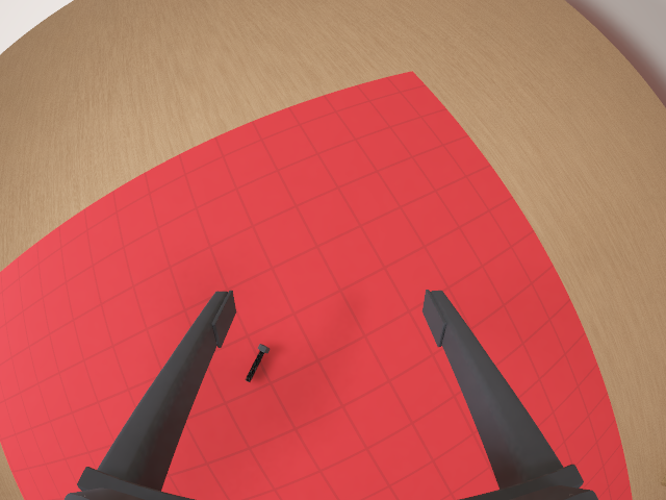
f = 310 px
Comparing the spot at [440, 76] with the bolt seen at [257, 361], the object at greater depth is the spot at [440, 76].
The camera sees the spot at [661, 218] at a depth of 133 cm.
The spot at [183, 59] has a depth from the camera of 146 cm.
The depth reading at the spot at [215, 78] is 140 cm.
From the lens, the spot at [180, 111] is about 133 cm away.
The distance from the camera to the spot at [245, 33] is 153 cm.
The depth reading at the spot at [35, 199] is 115 cm.
